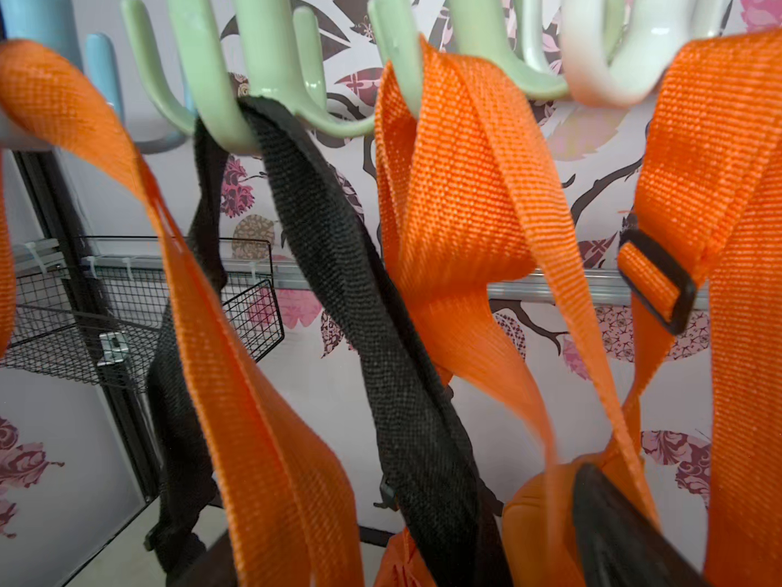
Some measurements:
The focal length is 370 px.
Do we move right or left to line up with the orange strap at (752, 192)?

Right.

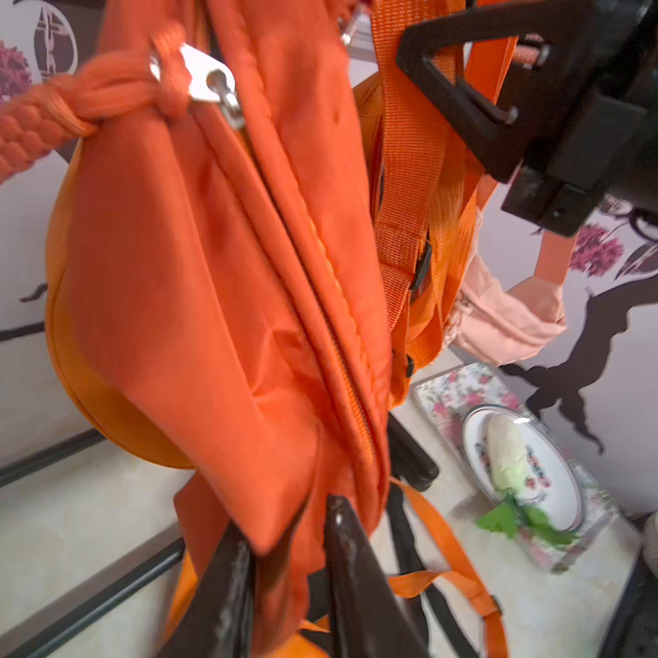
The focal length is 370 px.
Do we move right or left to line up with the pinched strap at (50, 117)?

Left.

